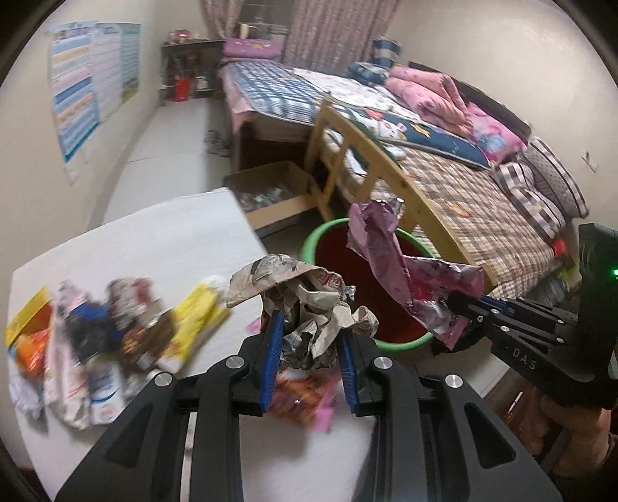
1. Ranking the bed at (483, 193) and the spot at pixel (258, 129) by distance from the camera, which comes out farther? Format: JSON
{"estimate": "bed at (483, 193)"}
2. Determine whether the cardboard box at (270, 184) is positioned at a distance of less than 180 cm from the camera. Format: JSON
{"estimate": true}
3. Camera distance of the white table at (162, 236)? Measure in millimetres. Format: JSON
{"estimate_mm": 329}
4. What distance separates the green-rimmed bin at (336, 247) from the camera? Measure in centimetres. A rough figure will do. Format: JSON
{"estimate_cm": 44}
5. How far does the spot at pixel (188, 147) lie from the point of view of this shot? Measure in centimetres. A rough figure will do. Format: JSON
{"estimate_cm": 130}
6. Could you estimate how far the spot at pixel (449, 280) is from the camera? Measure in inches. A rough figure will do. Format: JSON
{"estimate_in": 7}
